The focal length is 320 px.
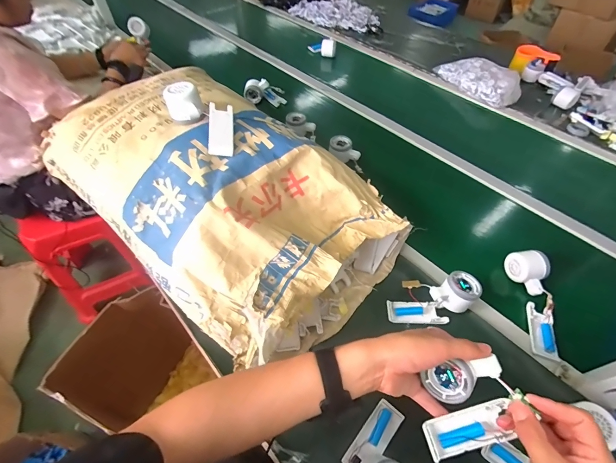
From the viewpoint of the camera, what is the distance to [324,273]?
0.484 meters

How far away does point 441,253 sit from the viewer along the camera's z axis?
97.4 centimetres

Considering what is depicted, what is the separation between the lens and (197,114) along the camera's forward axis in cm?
54.2

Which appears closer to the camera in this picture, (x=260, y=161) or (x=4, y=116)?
(x=260, y=161)

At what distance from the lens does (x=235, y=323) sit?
1.524 feet

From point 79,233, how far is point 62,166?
64.8cm

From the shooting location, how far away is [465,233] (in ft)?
3.076

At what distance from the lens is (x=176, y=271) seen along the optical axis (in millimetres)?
487

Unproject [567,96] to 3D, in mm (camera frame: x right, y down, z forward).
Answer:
(871, -453, 1062)

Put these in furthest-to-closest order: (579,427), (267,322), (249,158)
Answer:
(249,158) > (267,322) > (579,427)

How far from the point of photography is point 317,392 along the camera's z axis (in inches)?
13.16

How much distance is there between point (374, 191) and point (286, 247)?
0.225 metres

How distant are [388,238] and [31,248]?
1328mm

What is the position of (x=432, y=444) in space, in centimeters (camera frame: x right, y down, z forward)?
(14.0, 23.8, 35.5)

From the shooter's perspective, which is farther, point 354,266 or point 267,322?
point 354,266

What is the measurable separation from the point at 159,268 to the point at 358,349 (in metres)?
0.342

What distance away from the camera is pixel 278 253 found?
0.477 m

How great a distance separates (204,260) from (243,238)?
0.062 metres

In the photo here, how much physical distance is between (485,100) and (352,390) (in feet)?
3.577

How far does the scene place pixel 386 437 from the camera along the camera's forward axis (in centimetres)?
45.9

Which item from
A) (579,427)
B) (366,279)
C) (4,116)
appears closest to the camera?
(579,427)

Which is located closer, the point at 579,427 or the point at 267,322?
the point at 579,427

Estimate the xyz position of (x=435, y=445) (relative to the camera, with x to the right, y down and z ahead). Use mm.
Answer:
(143, 240, 356)
